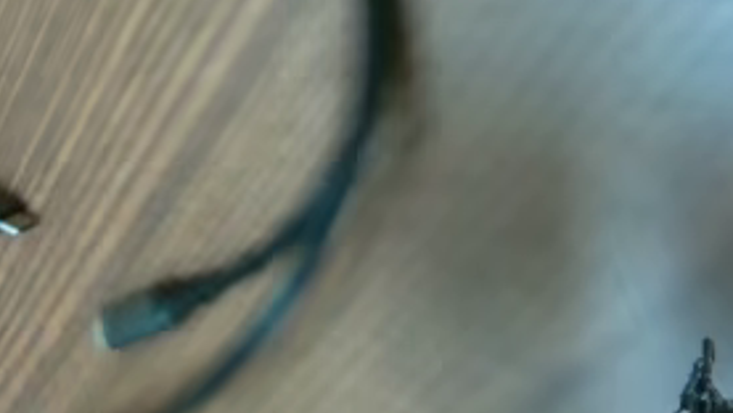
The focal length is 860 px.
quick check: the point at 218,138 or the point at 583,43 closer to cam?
the point at 583,43
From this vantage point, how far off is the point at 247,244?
around 17.9 cm
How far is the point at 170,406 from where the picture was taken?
around 20.2 cm
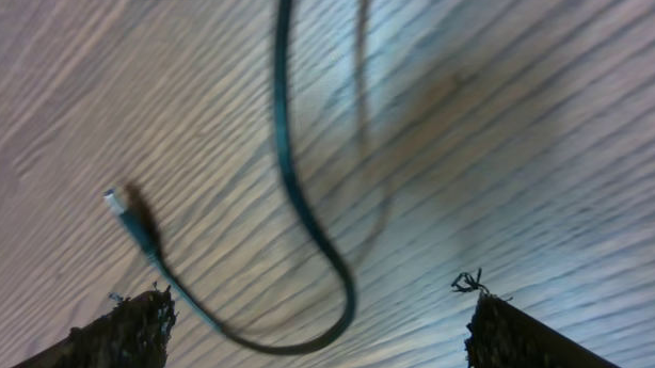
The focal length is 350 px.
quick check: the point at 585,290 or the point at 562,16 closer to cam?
the point at 562,16
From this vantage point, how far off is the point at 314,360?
around 19.9 cm
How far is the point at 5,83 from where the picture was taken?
around 19.5 cm
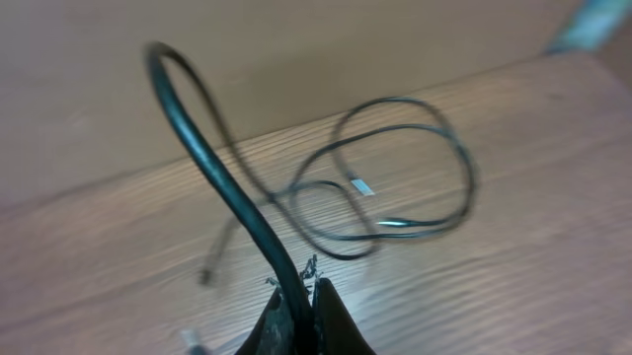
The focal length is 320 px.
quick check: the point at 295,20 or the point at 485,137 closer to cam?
the point at 295,20
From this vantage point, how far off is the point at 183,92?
around 37.1 cm
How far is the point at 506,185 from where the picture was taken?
around 40.6 cm
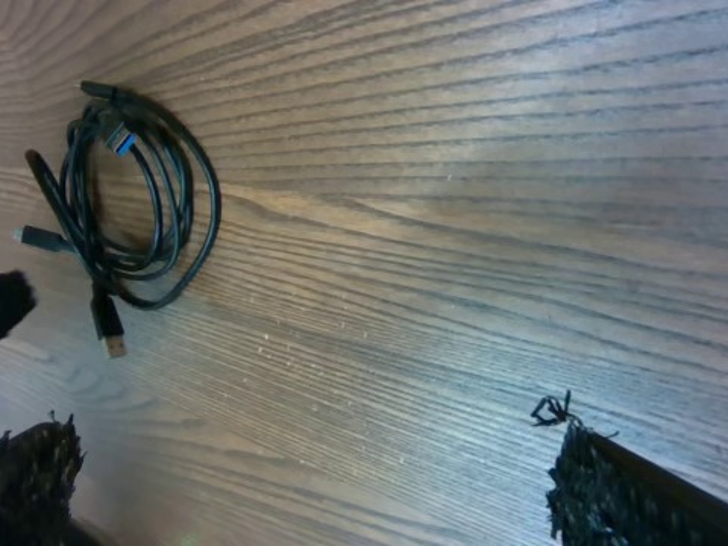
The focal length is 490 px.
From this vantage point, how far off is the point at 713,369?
around 18.1 cm
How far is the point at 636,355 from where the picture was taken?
around 19.1 cm
